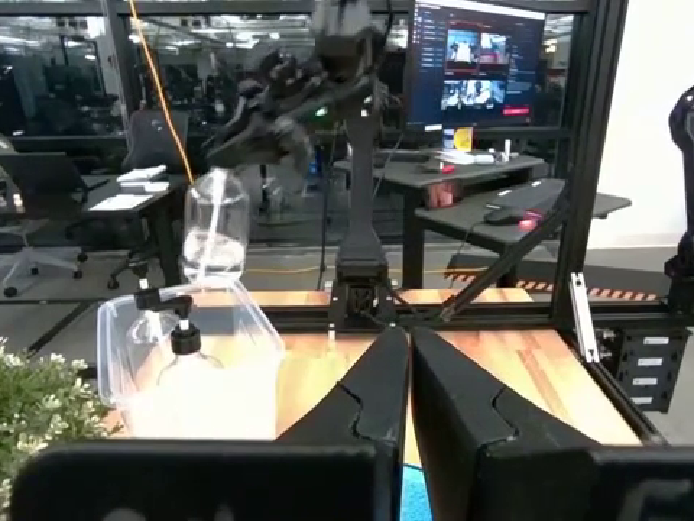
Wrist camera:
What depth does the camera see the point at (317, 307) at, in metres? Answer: 0.896 m or so.
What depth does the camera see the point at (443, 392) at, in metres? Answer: 0.073 m or so.
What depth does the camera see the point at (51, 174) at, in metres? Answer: 2.094 m or so.
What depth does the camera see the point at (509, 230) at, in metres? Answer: 1.155 m or so.
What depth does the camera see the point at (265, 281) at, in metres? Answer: 3.083 m or so.
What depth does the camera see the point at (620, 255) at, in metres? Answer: 3.393 m or so.
